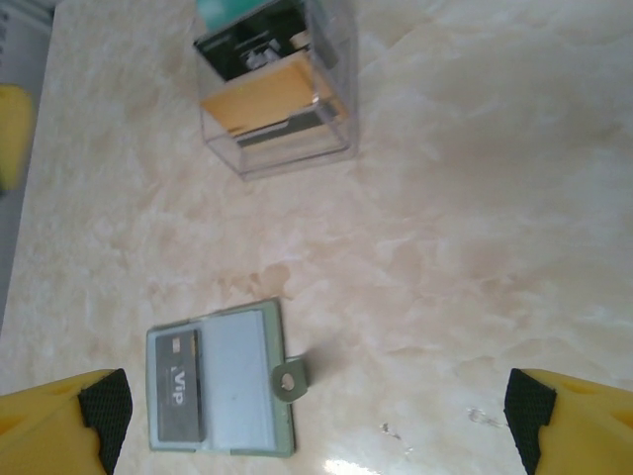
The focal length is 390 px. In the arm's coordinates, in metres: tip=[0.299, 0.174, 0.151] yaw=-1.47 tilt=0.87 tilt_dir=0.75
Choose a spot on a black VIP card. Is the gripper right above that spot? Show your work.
Black VIP card: at (181, 425)
Where the gripper would land: (470, 351)
Gap right in the picture ~ -0.226 m
Gap up in the picture ~ -0.066 m
Picture right, in the arm's axes = (cos(yaw), sin(yaw)) = (cos(-1.47), sin(-1.47)) = (0.101, -0.995)
Picture up, in the arm's axes = (-sin(yaw), cos(yaw)) = (0.995, 0.101)
Move = gap right * picture right + gap up * picture up = -0.226 * (0.101, -0.995) + (-0.066) * (0.995, 0.101) = (-0.088, 0.218) m
Goal = tip + move = (0.299, 0.174) + (-0.088, 0.218) = (0.211, 0.392) m
Distance to move = sqrt((-0.088)**2 + 0.218**2) = 0.235 m
Lined up (within 0.02 m)? 0.235 >= 0.02, so no
